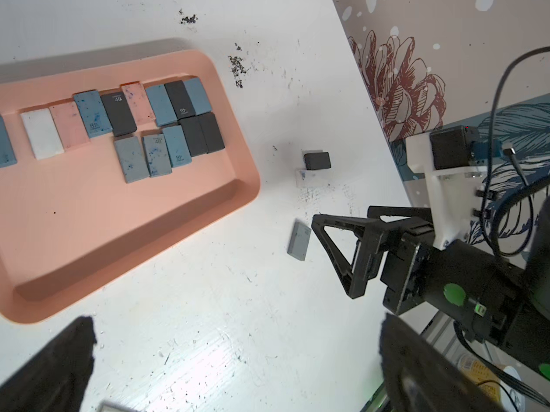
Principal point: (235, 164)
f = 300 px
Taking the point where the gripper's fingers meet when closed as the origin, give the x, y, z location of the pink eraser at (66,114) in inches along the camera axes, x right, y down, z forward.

(-6.7, -3.8, 8.1)

